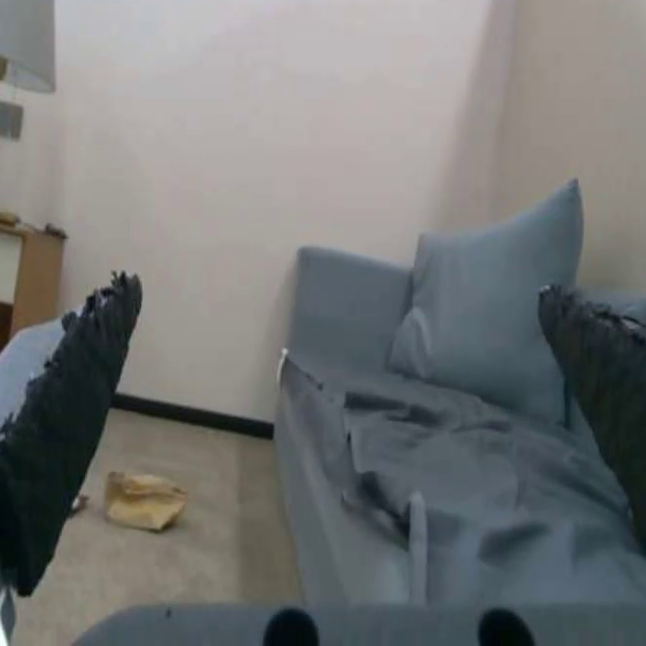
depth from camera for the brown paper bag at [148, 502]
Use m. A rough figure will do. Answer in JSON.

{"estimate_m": 1.08}

